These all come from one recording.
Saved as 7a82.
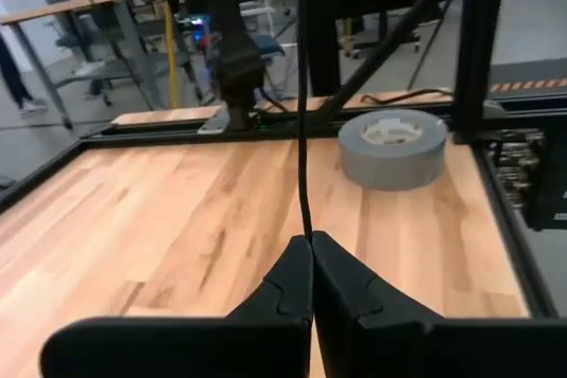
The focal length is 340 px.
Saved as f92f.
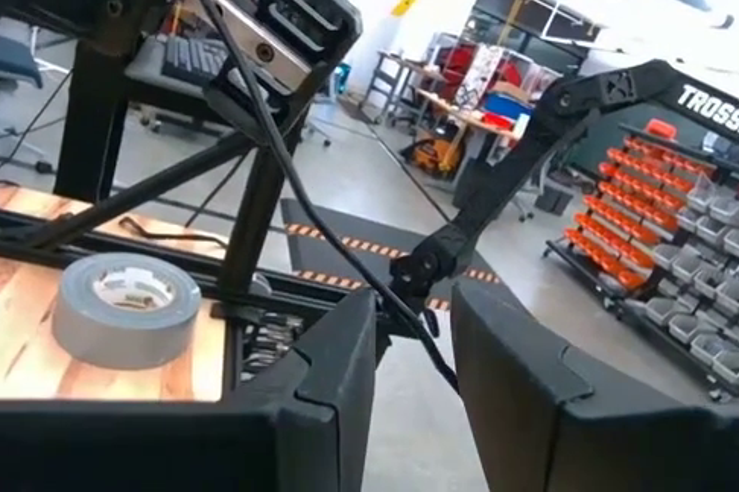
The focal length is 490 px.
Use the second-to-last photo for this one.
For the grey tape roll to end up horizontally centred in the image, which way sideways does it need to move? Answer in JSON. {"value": "left"}
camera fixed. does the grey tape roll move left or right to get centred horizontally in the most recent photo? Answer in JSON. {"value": "right"}
